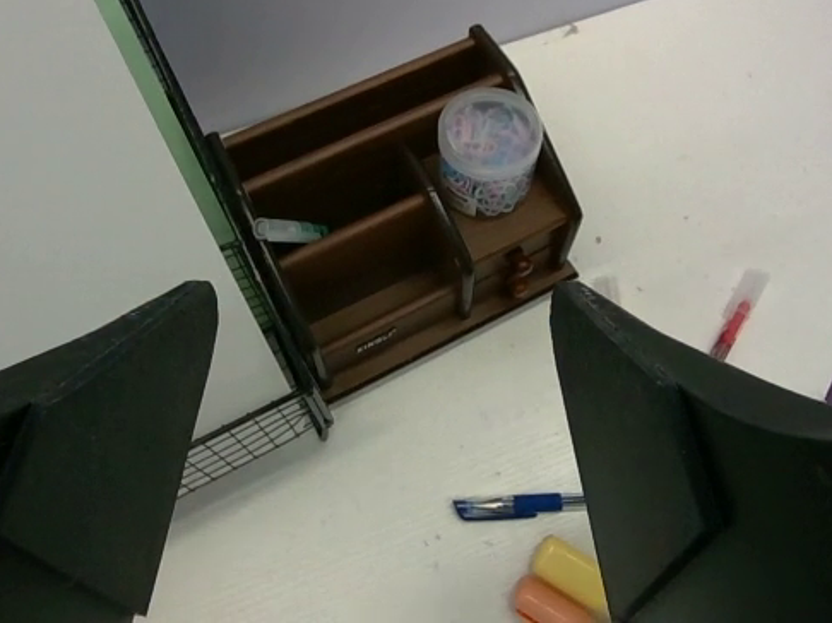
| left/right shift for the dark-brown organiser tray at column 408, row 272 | right by 0.7 cm |
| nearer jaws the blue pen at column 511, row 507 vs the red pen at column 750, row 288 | the blue pen |
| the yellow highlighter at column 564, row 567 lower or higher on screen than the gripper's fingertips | lower |
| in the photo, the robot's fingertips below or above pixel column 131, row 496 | above |
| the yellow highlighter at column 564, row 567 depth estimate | 37.3 cm |
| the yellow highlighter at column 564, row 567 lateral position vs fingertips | right by 9.4 cm |
